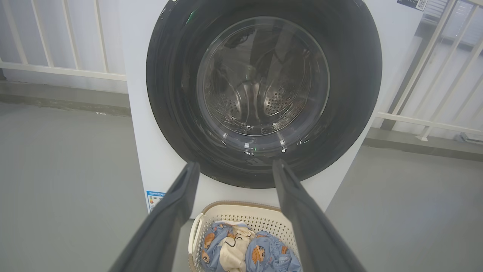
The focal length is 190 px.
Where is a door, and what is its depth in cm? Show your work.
Location: (355, 87)
Edges: (148, 94), (378, 94)
Size in the image = 378 - 148 = 230 px
True size ≈ 46.8 cm
Depth = focal length * true size / size in the image = 190 * 46.8 / 230 = 38.7 cm
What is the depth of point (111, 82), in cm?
121.0
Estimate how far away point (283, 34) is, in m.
0.379
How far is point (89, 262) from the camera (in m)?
0.476
